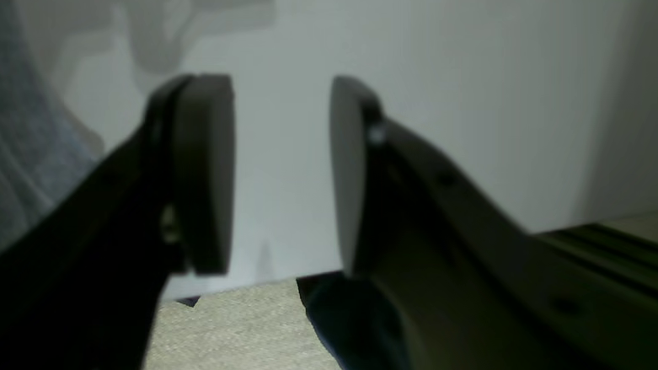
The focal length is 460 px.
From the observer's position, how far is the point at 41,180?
0.535 ft

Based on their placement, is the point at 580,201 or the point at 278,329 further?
the point at 278,329

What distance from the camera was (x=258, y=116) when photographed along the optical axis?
0.192 m

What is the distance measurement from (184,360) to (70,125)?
0.944 m

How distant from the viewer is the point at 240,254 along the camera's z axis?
20.5cm

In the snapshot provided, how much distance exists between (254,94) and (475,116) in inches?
4.41

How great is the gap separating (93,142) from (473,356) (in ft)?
0.505

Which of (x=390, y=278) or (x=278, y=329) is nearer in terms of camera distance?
(x=390, y=278)

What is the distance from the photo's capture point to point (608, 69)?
0.259m

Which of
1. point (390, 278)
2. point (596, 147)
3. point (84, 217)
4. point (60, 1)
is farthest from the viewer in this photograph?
point (596, 147)

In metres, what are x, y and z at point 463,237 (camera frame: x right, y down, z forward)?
(0.018, 0.007, 0.067)

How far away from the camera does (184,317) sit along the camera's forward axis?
0.971 meters

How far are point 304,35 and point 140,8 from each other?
6.7 cm

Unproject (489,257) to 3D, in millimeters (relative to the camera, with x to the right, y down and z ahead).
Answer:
(21, 9, 64)

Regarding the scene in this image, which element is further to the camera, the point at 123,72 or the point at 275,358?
the point at 275,358

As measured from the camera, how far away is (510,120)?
242 mm

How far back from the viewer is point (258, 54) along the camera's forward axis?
0.186 metres

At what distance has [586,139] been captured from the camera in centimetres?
26.4

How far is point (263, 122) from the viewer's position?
0.193 m

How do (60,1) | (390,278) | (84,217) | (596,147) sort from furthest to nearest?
(596,147) > (60,1) > (390,278) > (84,217)

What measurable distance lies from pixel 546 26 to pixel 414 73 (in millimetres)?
77

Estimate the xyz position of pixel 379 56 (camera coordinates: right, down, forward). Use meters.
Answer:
(0.022, -0.058, 0.207)

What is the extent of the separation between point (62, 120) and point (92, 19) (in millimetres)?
39
